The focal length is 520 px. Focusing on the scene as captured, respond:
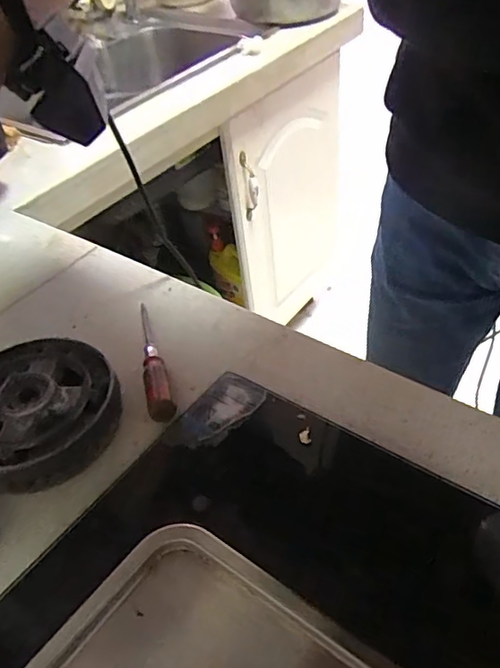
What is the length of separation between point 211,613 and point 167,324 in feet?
0.881

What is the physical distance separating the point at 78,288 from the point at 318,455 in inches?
14.42

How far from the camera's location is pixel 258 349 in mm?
450

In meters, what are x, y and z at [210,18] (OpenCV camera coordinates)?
(-0.087, -0.710, 1.300)

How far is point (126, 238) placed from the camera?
1.304 meters

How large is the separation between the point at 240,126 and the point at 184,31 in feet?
1.315

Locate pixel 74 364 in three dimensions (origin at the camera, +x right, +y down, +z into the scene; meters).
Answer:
(-0.140, 0.027, 0.426)

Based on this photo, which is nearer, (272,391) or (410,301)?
(272,391)

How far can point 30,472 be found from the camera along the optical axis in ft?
1.191

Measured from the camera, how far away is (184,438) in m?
0.382

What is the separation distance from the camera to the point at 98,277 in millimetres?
567

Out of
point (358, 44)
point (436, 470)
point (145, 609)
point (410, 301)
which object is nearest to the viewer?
point (145, 609)

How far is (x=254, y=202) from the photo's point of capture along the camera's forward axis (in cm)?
110.1

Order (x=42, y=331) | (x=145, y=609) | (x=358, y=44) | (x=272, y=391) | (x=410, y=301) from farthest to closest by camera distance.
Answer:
(x=358, y=44) > (x=410, y=301) > (x=42, y=331) > (x=272, y=391) > (x=145, y=609)

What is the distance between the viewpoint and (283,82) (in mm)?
1092

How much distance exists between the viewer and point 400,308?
0.570 metres

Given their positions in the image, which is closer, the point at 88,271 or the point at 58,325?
the point at 58,325

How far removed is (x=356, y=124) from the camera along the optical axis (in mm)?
1324

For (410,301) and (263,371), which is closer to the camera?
(263,371)

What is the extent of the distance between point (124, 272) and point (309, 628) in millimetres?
403

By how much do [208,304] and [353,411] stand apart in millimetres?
186

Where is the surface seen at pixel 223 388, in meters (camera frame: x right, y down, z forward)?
(-0.020, 0.046, 0.413)

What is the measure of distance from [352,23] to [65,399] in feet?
3.601
